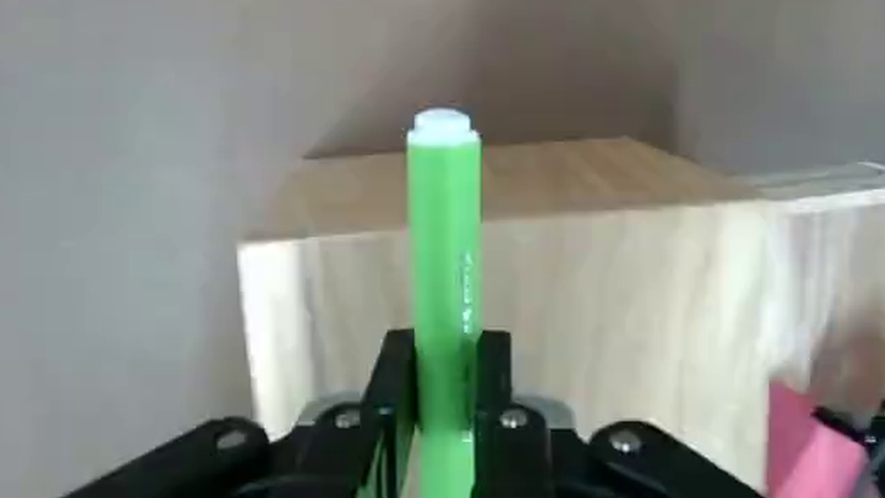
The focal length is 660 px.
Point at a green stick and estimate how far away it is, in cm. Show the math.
Pixel: (445, 243)
Edge pixels: (413, 329), (478, 329)
Size in pixels = 478 - 413 = 65 px
Real size ~ 1.4 cm
Distance = focal length * real size / size in pixels = 660 * 1.4 / 65 = 14.2 cm
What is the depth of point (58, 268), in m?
0.478
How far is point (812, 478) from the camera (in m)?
0.387
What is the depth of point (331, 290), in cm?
30.9
